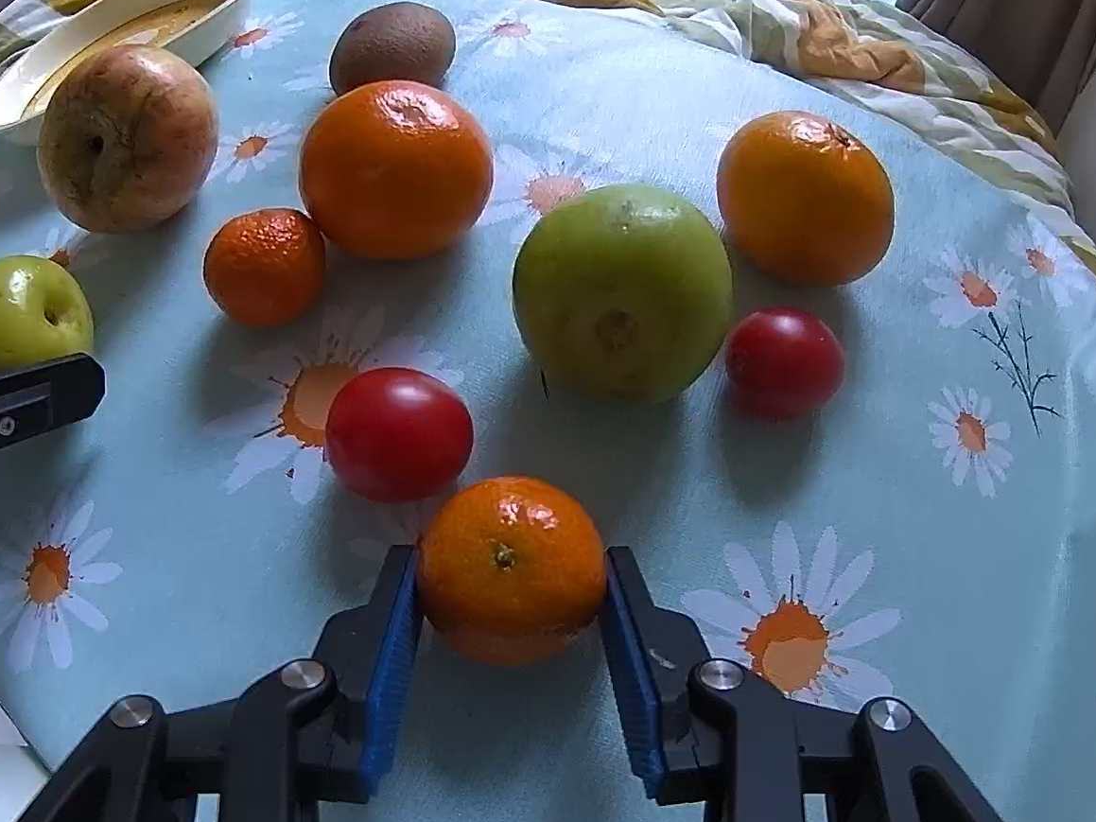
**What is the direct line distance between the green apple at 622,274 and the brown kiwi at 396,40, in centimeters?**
15.2

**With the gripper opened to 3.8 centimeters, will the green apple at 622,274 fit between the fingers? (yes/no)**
no

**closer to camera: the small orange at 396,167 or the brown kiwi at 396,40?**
small orange

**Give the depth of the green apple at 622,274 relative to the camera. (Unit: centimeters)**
11.5

